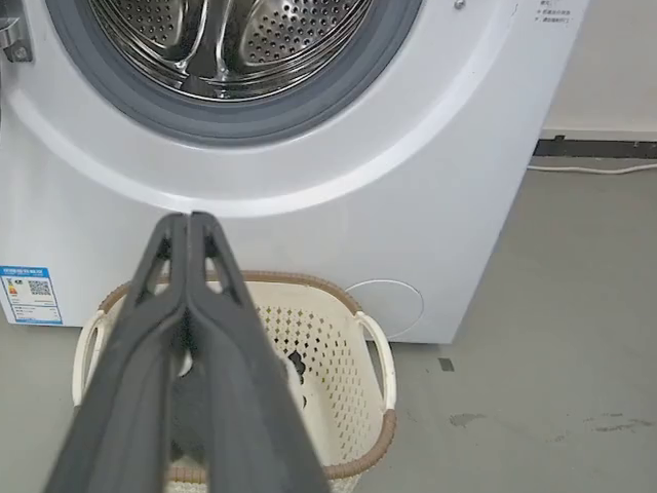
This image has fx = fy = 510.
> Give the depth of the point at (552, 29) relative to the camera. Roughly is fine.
46 cm
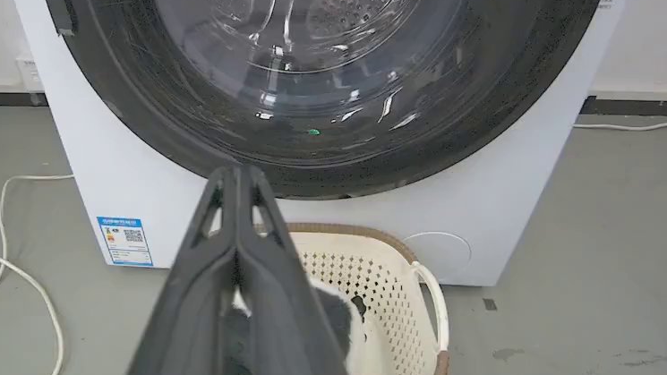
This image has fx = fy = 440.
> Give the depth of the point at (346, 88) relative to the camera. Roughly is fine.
50 cm
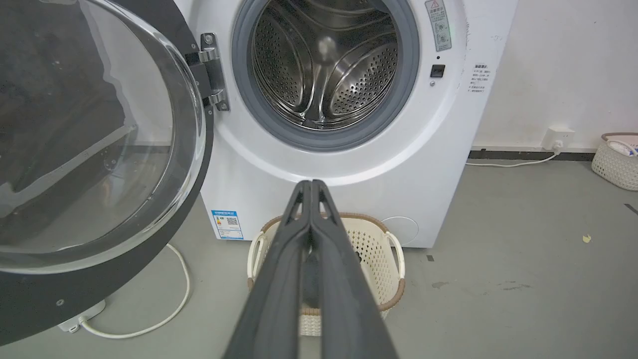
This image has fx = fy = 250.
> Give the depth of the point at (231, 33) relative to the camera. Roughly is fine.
42 cm
